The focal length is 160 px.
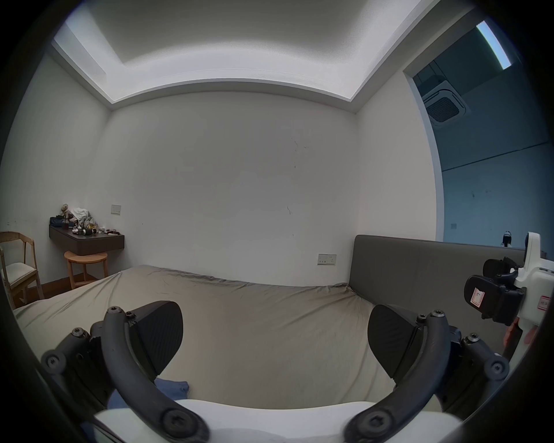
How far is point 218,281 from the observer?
4.047 ft

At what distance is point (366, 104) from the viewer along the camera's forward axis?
1.264 m

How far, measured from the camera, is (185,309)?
2.398ft

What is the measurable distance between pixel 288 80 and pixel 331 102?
0.516m

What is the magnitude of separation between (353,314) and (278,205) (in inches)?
39.10

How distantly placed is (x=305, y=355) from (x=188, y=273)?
3.748 feet

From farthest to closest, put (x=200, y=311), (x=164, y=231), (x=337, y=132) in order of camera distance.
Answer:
1. (x=337, y=132)
2. (x=164, y=231)
3. (x=200, y=311)

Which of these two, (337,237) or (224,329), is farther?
(337,237)

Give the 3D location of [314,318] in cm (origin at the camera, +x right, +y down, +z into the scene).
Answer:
(21.4, 55.1, 81.8)

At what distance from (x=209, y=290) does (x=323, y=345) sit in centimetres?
81.5

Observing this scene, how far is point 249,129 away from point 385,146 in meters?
1.201

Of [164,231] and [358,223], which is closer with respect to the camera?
[164,231]

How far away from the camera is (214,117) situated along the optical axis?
130.0cm

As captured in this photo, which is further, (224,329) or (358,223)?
(358,223)

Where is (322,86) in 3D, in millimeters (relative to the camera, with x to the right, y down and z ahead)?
(478, -1436, 1298)

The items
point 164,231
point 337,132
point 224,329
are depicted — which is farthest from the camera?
point 337,132

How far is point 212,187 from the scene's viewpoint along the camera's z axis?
1299 millimetres

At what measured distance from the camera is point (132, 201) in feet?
3.943

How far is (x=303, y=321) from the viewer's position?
788 millimetres

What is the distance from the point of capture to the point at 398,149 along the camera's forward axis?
927 mm

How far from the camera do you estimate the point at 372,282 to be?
104.0cm

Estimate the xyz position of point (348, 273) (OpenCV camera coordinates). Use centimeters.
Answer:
(67.8, 48.7, 142.0)

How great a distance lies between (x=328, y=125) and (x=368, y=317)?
5.559ft
